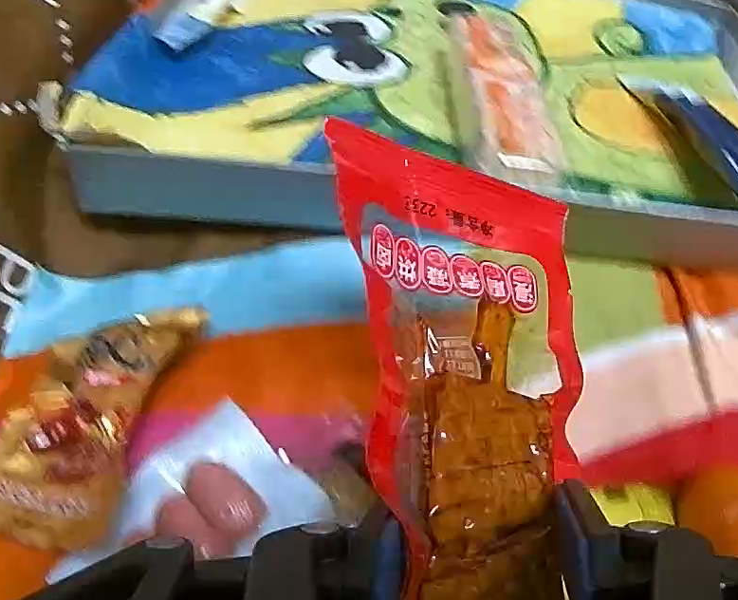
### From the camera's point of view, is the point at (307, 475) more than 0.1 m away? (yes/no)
yes

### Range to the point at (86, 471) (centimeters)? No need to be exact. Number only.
21

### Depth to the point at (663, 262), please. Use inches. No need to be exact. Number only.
11

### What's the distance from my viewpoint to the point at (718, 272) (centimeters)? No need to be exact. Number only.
28

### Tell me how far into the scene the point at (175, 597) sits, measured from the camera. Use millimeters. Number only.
85

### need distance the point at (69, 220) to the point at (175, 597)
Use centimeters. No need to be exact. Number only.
26

